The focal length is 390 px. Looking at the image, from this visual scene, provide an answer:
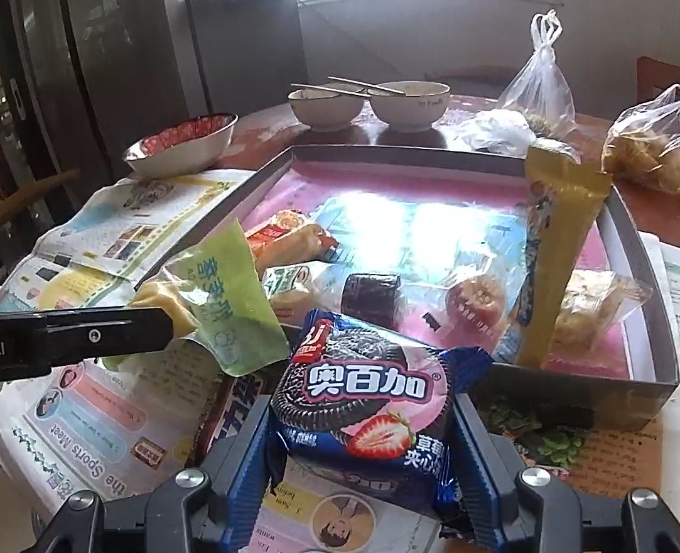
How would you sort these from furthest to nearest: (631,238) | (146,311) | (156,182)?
(156,182) → (631,238) → (146,311)

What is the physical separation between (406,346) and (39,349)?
114 mm

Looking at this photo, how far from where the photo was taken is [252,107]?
3.537ft

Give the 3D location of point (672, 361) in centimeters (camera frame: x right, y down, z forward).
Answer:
(15.1, 3.6, 12.4)

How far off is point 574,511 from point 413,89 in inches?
22.57

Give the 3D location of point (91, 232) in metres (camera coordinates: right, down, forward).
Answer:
(-0.291, -0.056, 0.382)

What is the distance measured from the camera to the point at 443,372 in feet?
0.345

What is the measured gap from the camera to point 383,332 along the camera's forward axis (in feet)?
0.385

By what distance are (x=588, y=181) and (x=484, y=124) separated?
27.3 centimetres

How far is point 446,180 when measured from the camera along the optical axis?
0.330 meters

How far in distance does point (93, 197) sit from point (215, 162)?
7.76 inches

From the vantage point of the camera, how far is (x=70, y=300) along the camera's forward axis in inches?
11.31

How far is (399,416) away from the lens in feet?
0.309

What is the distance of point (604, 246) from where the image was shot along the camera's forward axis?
0.229m

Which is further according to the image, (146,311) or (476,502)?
(146,311)

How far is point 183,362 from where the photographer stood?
0.218m

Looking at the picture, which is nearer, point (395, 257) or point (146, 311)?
point (146, 311)

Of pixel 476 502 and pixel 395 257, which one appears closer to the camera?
pixel 476 502

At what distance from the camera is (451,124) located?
51.3cm

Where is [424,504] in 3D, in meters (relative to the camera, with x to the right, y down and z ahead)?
(0.022, 0.061, 0.089)

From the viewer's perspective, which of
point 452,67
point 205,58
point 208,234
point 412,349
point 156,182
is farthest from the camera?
point 452,67

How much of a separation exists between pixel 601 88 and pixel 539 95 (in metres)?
0.884

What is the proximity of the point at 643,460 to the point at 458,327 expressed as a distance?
12.0 cm
